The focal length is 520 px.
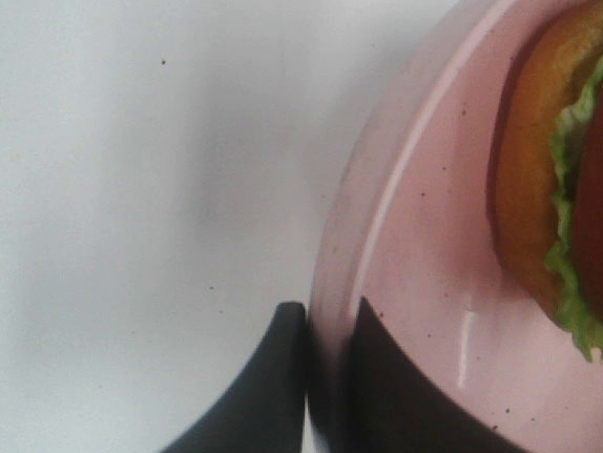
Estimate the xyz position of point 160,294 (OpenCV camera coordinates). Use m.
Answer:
(-0.052, 0.025, 0.195)

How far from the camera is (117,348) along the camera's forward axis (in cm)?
19.0

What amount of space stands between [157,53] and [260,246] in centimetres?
8.2

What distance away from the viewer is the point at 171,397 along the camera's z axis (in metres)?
0.202

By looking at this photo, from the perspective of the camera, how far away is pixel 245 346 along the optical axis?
8.40 inches

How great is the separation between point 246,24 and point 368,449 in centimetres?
17.1

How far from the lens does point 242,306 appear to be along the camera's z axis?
211mm

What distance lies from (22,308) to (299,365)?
121mm

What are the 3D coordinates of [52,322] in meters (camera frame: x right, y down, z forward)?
(-0.083, 0.032, 0.180)

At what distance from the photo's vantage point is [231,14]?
19.5 cm

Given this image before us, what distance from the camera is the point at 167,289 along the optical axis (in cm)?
19.6

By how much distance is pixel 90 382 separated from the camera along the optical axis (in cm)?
18.8

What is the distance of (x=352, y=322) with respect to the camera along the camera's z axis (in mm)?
90

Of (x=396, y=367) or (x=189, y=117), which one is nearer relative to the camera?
(x=396, y=367)

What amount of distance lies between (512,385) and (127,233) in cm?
13.2

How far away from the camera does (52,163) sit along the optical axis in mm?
173

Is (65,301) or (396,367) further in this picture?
(65,301)

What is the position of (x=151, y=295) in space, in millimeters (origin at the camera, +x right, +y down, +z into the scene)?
(-54, 25, 194)

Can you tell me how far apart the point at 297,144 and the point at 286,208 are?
2.7 centimetres

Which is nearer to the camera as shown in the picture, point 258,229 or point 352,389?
point 352,389

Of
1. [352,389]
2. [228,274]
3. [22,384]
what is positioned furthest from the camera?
[228,274]

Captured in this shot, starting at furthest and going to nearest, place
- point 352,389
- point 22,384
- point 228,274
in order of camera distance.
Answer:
point 228,274
point 22,384
point 352,389

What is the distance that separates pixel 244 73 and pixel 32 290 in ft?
0.348
